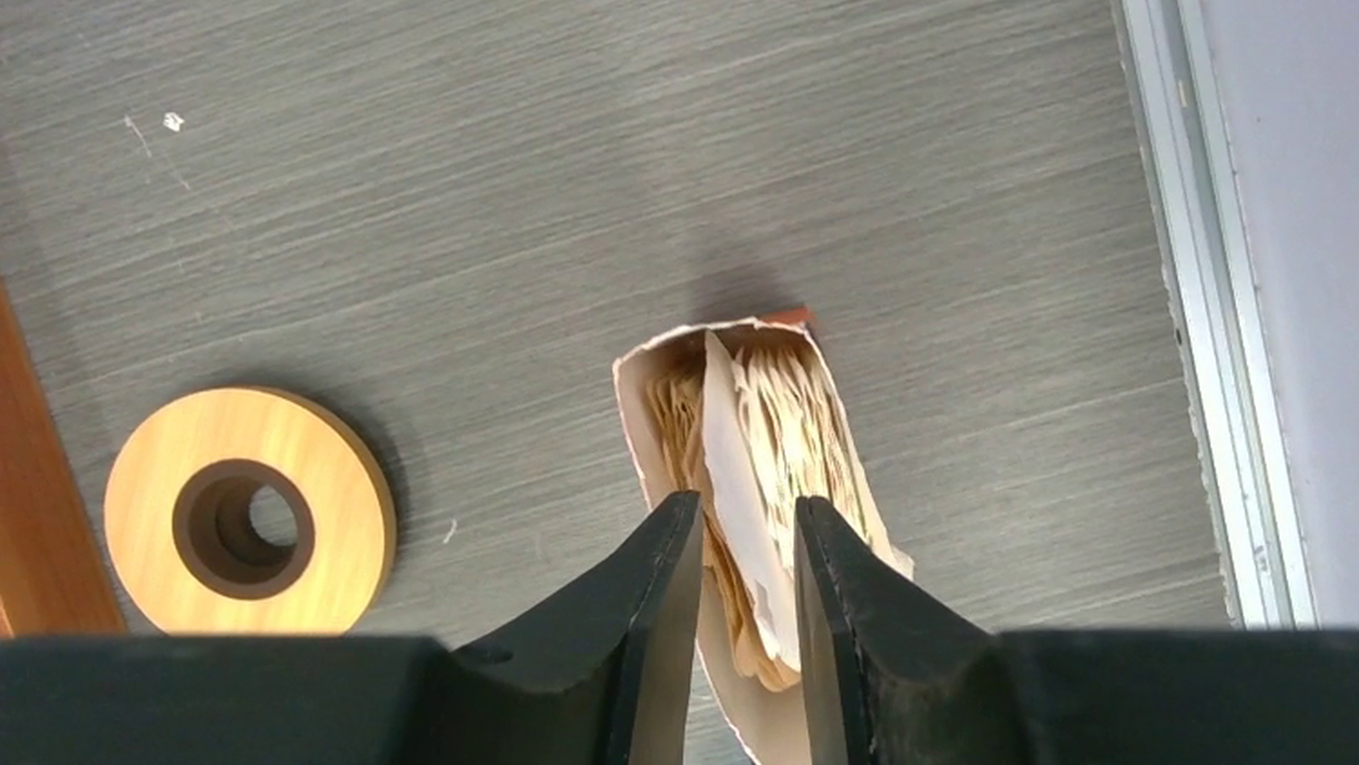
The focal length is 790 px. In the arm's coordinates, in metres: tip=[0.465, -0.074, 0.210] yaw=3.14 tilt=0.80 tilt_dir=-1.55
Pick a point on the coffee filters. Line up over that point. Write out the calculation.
Coffee filters: at (776, 446)
Going straight down, the gripper lands at: (751, 470)
Gap right in the image ~ 0.006 m
Gap up in the image ~ 0.005 m
Image right, in the arm's axes = (cos(yaw), sin(yaw)) = (cos(3.14), sin(3.14)) = (-1.000, 0.002)
Image up, in the arm's axes = (-sin(yaw), cos(yaw)) = (-0.002, -1.000)
Move = gap right * image right + gap up * image up = 0.006 * (-1.000, 0.002) + 0.005 * (-0.002, -1.000) = (-0.006, -0.005) m
Goal = tip + move = (0.465, -0.074) + (-0.006, -0.005) = (0.459, -0.079) m
Length of the move = sqrt((-0.006)**2 + (-0.005)**2) = 0.008 m
Lined up to begin with (within 0.02 m)? 0.008 < 0.02, so yes
